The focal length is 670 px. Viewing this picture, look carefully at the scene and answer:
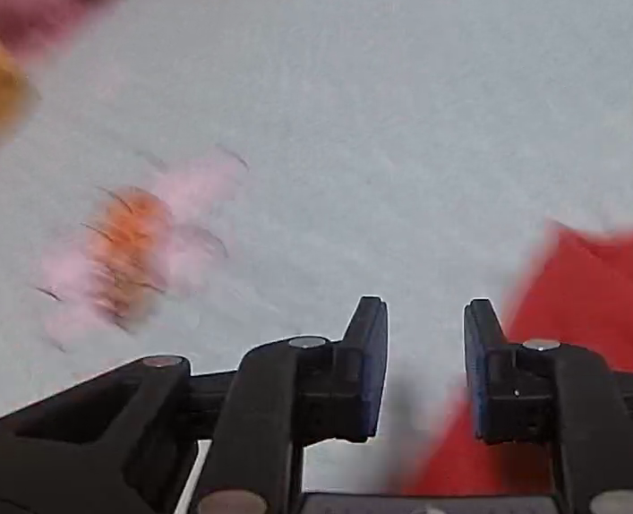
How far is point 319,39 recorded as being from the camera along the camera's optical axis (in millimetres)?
400

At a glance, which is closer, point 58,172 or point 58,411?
point 58,411

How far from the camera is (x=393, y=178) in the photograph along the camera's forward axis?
271mm

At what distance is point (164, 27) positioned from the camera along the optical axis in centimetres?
59.8

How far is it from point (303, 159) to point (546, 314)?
0.542 feet

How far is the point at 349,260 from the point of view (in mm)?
253

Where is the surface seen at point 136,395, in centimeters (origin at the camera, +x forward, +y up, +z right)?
(8.6, -1.9, -2.4)

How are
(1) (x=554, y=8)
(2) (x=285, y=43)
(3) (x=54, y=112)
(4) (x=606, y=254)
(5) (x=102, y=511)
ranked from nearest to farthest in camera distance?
1. (5) (x=102, y=511)
2. (4) (x=606, y=254)
3. (1) (x=554, y=8)
4. (2) (x=285, y=43)
5. (3) (x=54, y=112)

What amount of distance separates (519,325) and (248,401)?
117 millimetres

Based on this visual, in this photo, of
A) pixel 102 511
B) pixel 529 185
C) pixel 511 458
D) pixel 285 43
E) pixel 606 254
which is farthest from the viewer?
pixel 285 43

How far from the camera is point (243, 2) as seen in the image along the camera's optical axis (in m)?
0.530

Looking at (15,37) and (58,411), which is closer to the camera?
(58,411)

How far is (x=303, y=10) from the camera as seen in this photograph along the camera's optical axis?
448 millimetres

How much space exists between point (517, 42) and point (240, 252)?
0.159 m

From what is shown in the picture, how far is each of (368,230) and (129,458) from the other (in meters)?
0.196

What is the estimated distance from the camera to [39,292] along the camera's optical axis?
369 mm

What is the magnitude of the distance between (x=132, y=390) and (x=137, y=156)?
35.4 centimetres

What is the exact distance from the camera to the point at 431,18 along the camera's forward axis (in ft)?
1.143

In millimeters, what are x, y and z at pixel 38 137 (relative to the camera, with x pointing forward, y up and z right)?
(572, 100, -258)

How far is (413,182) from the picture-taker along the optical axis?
10.37 inches

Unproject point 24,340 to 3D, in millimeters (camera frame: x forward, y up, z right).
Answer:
(344, -50, -162)

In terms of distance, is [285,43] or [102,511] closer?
[102,511]

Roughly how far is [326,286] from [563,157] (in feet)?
0.324
